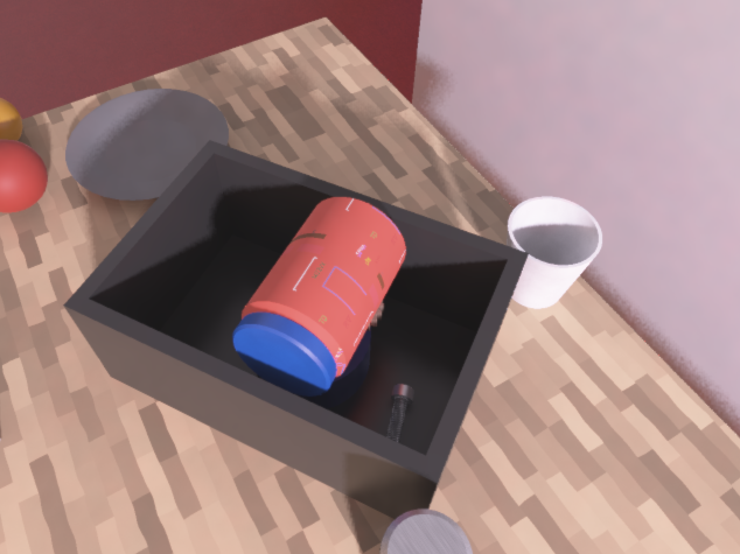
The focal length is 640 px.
> The jar at [320, 296] or pixel [40, 46], farther from camera?
pixel [40, 46]
> what depth is the bolt at [399, 409] at
[centimetres] Just the number.
54.0
> How much distance separates the camera from pixel [222, 393] (centimetres)? Just the number.
45.9
> Say the depth of the plate at [141, 141]. [centimetres] Just the number.
73.6
> What's the depth to pixel [395, 299] (centimetres)? Just the number.
62.0
> camera to pixel [35, 205] distance pls
[centimetres] Just the number.
68.0
> How far are the bolt at [399, 409] and the plate at [141, 141] from each other (centimetres)? Just the number.
44.6
